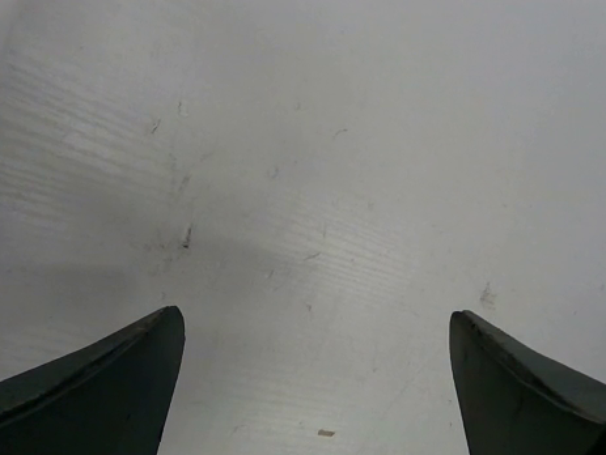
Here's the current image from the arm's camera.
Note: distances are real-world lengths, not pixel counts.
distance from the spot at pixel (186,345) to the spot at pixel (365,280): 0.09 metres
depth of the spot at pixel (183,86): 0.20 metres
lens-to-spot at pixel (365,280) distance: 0.25 metres
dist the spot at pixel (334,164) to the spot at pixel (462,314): 0.12 metres
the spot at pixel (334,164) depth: 0.23 metres
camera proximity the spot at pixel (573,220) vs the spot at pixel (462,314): The spot at pixel (462,314)
